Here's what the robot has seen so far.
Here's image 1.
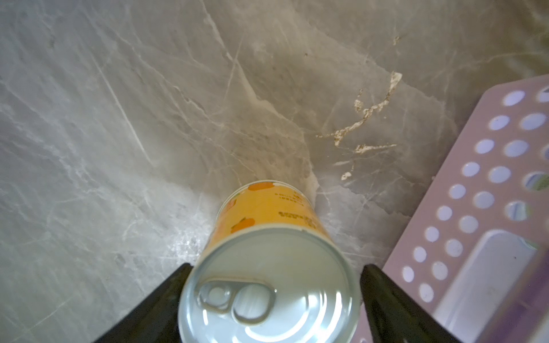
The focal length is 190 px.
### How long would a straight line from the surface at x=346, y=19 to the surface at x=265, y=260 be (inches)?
5.4 in

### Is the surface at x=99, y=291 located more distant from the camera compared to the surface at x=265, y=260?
Yes

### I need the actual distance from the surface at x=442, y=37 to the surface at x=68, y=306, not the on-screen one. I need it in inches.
12.2 in

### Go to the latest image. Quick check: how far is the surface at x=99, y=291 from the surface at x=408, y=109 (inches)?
9.8 in

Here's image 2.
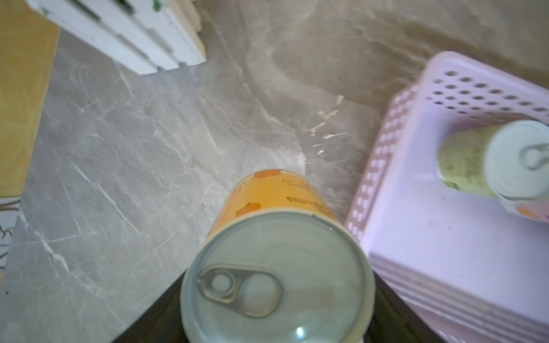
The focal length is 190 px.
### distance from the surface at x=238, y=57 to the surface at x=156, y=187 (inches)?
7.5 in

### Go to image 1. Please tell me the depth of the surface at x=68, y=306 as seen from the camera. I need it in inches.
5.4 in

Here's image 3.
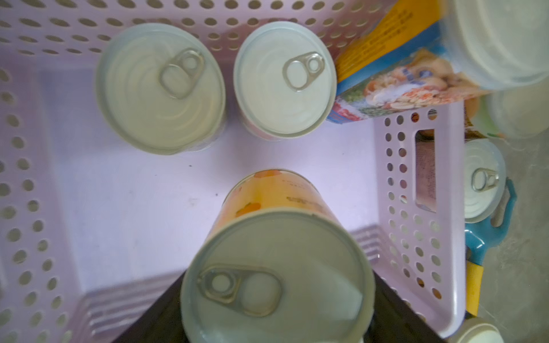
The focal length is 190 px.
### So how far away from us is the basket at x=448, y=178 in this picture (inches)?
6.0 in

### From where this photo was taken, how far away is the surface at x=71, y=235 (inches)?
6.6 in

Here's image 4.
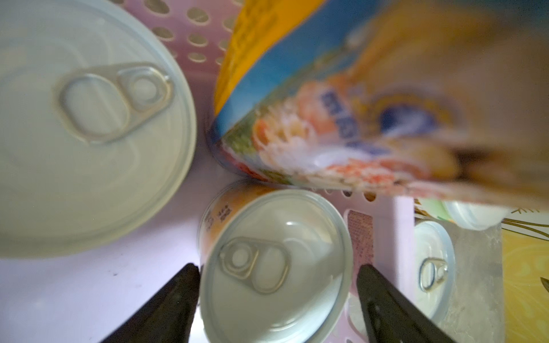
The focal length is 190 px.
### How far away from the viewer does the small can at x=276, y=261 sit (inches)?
3.4 in

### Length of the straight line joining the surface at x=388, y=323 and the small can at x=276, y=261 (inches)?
1.8 in

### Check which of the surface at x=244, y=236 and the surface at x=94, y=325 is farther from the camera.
The surface at x=94, y=325

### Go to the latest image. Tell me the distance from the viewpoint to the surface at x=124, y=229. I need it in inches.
2.5 in

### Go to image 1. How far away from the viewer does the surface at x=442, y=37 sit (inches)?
5.0 in

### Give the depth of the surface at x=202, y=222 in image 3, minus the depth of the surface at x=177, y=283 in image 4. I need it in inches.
4.4 in

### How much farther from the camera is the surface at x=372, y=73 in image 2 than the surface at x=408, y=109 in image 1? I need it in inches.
4.4 in

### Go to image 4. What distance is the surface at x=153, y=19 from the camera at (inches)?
3.0 in

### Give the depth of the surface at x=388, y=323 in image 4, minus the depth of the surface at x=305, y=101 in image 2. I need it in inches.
-7.0 in

